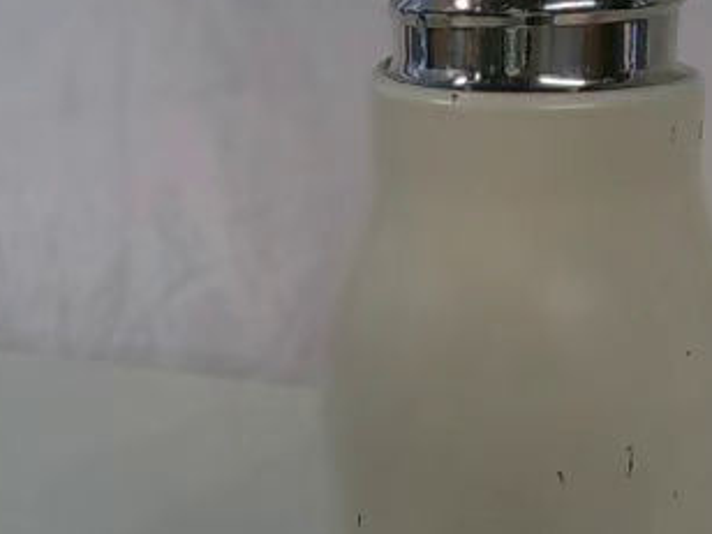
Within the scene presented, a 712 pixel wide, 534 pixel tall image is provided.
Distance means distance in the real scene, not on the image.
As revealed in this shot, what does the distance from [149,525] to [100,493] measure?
42 mm

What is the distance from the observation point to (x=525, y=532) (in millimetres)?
118

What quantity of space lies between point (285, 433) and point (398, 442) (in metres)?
0.374

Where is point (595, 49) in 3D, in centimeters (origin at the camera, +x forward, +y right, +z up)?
(11.0, 2.9, 2.7)

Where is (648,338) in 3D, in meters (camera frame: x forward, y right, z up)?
(0.113, 0.038, -0.009)

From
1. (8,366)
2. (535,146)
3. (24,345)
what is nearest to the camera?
(535,146)

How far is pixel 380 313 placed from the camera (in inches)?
4.79

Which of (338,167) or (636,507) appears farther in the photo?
(338,167)

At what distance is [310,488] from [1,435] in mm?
184

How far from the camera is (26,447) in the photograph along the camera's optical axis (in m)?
0.498

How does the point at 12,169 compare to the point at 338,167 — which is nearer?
the point at 338,167

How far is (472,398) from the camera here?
115 millimetres

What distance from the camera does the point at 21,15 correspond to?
1.966ft

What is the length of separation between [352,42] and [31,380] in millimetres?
280

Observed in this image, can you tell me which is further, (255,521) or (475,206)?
(255,521)

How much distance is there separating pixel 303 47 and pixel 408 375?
1.426ft

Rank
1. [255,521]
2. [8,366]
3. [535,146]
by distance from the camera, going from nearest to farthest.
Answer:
1. [535,146]
2. [255,521]
3. [8,366]

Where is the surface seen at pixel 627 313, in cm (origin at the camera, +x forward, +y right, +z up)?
(11.2, 3.4, -0.6)

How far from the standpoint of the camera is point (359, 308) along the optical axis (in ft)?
0.413

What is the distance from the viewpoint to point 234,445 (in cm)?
48.1

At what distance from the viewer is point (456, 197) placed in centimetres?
11.4

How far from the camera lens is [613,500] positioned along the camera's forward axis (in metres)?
0.117
